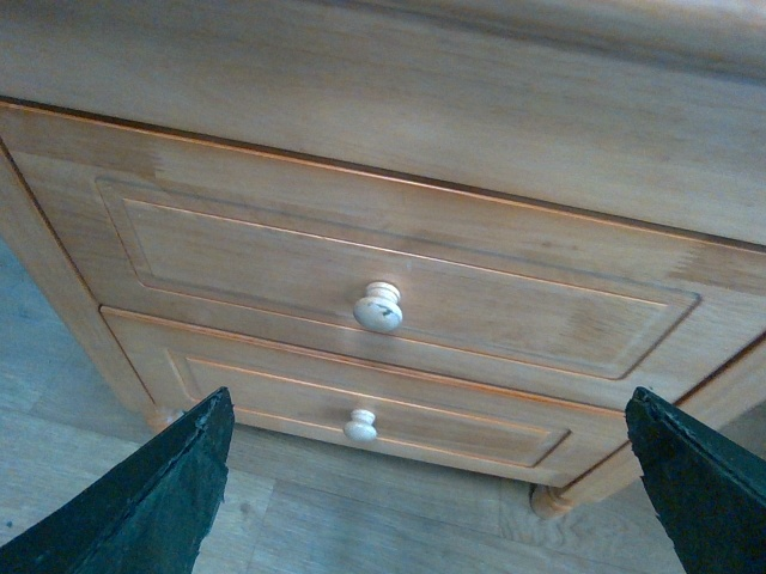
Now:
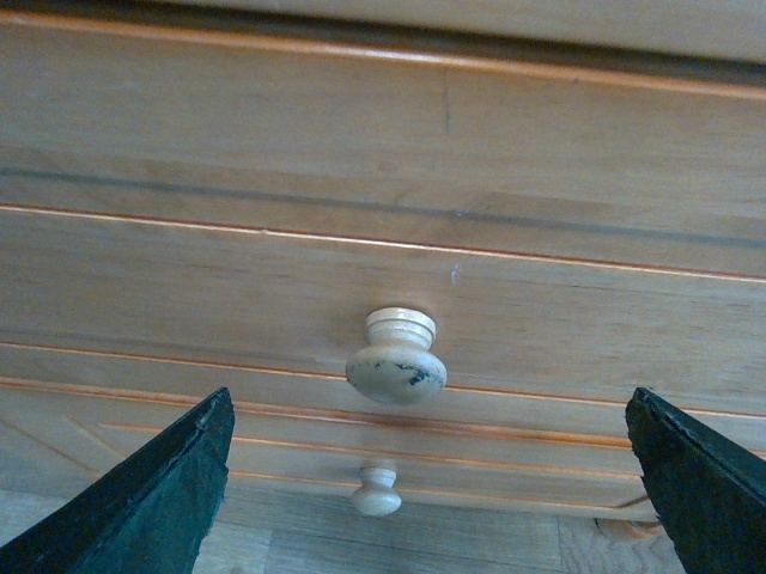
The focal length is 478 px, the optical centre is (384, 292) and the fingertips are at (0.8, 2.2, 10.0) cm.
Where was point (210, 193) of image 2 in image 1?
[305, 218]
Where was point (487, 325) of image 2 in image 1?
[426, 297]
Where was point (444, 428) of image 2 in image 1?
[406, 373]
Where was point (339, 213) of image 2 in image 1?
[359, 232]
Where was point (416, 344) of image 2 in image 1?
[389, 299]
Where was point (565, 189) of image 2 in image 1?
[451, 231]
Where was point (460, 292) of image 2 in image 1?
[411, 276]
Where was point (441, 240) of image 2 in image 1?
[402, 249]
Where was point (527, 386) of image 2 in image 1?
[451, 341]
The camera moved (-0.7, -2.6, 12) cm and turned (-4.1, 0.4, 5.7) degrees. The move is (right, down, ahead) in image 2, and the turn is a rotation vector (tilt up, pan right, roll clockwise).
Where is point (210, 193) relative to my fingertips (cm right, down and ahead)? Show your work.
Same point in image 1: (305, 218)
Lens distortion: small
Corrected for the turn = (305, 218) rotated by (4.1, -0.4, -5.7) degrees = (292, 191)
Parallax in x = 292 - 210 = 82 px
Pixels from centre = 292 - 384 = -92 px
Depth = (focal length * move right - pixels from centre * move ahead) / parallax = (478 * (-0.7) - (-92) * 12) / 82 = (-334.6 - (-1104)) / 82 = 769.4 / 82 = 9.4 cm
Right of the camera = (x - centre x) * depth / focal length = (210 - 384) * 9.4 / 478 = -3.4 cm
Down from the camera = (y - centre y) * depth / focal length = (193 - 292) * 9.4 / 478 = -1.9 cm
From the fingertips = (right, down, depth) - fingertips = (-3.4, -1.9, 9.4) - (0.8, 2.2, 10.0) = (-4.2, -4.1, -0.6) cm
Would closing now pinch that exact spot? no
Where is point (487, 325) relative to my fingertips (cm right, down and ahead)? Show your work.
Same point in image 1: (426, 297)
Lens distortion: small
Corrected for the turn = (426, 297) rotated by (4.1, -0.4, -5.7) degrees = (421, 259)
Parallax in x = 421 - 487 = -66 px
Pixels from centre = 421 - 384 = 37 px
Depth = (focal length * move right - pixels from centre * move ahead) / parallax = (478 * (-0.7) - 37 * 12) / (-66) = (-334.6 - 444) / (-66) = -778.6 / (-66) = 11.8 cm
Right of the camera = (x - centre x) * depth / focal length = (487 - 384) * 11.8 / 478 = 2.5 cm
Down from the camera = (y - centre y) * depth / focal length = (325 - 292) * 11.8 / 478 = 0.8 cm
From the fingertips = (right, down, depth) - fingertips = (2.5, 0.8, 11.8) - (0.8, 2.2, 10.0) = (1.7, -1.4, 1.8) cm
Would closing now pinch that exact spot? no
